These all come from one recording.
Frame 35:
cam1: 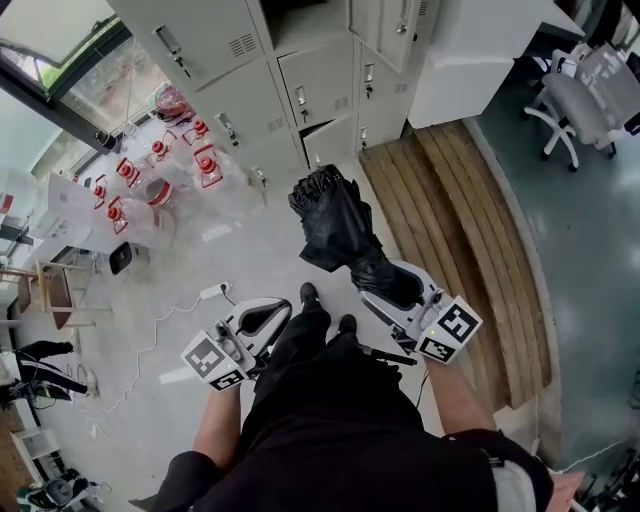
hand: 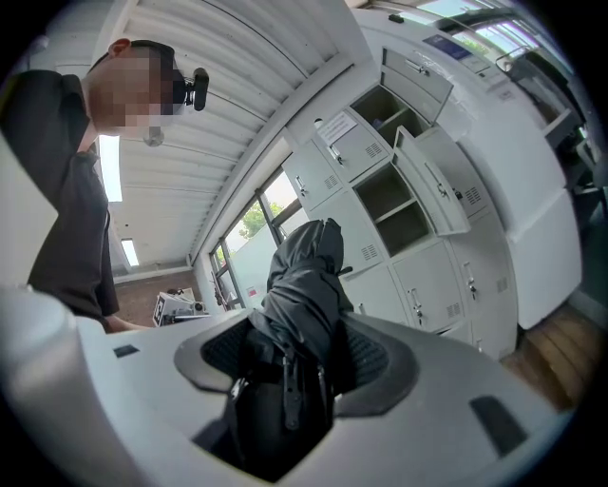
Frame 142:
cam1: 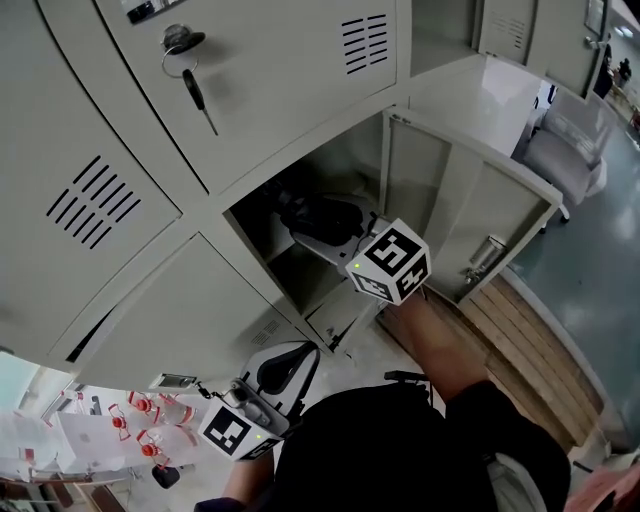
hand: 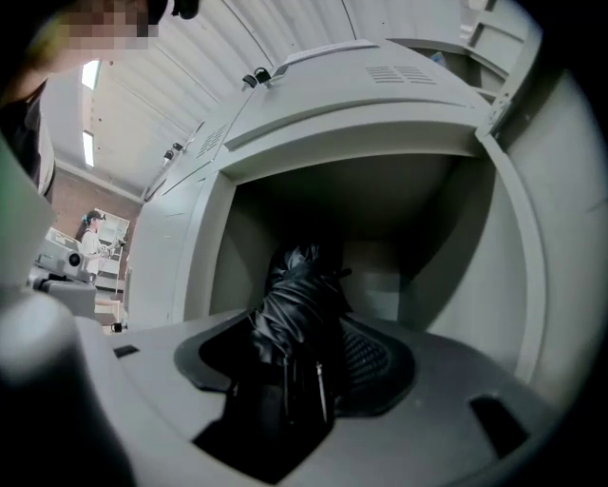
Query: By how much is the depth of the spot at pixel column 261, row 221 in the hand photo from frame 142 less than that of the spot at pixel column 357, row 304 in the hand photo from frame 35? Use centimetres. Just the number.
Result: 51.0
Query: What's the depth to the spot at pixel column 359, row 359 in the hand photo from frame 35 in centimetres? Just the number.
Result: 7.1
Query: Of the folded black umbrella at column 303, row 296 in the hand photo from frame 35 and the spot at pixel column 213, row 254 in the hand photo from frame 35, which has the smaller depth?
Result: folded black umbrella at column 303, row 296 in the hand photo from frame 35
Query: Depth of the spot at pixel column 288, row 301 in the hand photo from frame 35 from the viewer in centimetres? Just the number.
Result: 9.4
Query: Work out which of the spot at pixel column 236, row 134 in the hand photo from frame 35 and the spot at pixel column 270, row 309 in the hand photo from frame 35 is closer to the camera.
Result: spot at pixel column 270, row 309 in the hand photo from frame 35
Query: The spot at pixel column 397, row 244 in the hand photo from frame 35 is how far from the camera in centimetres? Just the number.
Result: 95.9
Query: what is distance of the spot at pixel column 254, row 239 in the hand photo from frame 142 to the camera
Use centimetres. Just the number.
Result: 23.3
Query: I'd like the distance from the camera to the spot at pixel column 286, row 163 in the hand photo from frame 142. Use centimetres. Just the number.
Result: 12.9
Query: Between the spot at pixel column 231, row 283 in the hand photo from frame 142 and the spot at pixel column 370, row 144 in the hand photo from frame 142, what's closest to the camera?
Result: spot at pixel column 370, row 144 in the hand photo from frame 142
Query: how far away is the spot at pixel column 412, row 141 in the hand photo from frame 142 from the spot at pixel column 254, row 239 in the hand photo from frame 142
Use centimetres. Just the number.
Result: 23.7
